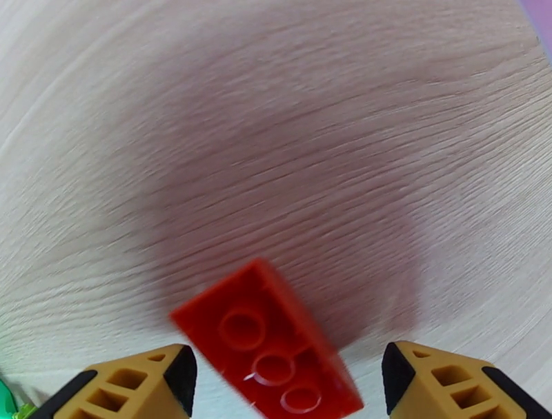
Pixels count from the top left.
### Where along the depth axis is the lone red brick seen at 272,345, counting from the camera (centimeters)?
7.8 centimeters from the camera.

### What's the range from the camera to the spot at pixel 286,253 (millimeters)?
Its depth is about 95 millimeters.

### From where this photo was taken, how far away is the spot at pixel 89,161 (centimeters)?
Approximately 9.2 centimeters.

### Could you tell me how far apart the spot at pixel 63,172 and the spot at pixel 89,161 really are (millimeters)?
Approximately 17 millimeters.

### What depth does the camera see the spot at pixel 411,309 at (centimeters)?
About 9.8 centimeters from the camera.

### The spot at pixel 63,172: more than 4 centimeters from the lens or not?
Yes.

